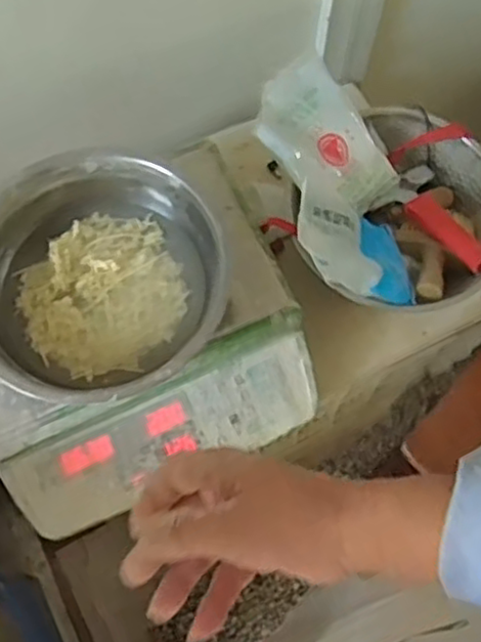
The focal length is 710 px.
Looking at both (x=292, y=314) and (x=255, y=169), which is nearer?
(x=292, y=314)

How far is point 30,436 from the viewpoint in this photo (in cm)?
67.4

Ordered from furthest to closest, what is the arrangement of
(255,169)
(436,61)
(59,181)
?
(436,61)
(255,169)
(59,181)

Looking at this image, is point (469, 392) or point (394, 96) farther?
point (394, 96)

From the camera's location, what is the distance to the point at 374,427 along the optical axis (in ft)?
4.496

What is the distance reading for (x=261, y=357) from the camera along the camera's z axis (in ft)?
2.380

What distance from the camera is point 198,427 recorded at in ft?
2.394

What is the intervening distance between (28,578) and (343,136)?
2.923 feet

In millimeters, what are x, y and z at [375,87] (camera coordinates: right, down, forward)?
(339, -587, 1741)

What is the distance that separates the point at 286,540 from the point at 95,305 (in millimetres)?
395

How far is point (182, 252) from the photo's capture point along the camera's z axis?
28.00 inches

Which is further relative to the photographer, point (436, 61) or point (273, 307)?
point (436, 61)

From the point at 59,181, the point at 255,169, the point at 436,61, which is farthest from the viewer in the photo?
the point at 436,61

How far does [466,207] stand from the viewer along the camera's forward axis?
2.676 feet

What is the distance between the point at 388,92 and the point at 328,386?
1109mm

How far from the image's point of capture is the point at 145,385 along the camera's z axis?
61.5 cm

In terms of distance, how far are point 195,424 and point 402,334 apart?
26.8 cm

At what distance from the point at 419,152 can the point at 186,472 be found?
560 mm

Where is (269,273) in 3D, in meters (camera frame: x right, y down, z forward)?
(0.030, -0.049, 0.720)

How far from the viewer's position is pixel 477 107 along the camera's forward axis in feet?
5.448

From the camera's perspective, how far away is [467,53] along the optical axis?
1.585 metres

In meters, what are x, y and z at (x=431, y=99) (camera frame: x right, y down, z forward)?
(0.473, -0.548, 1.711)

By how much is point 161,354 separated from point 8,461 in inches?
6.70
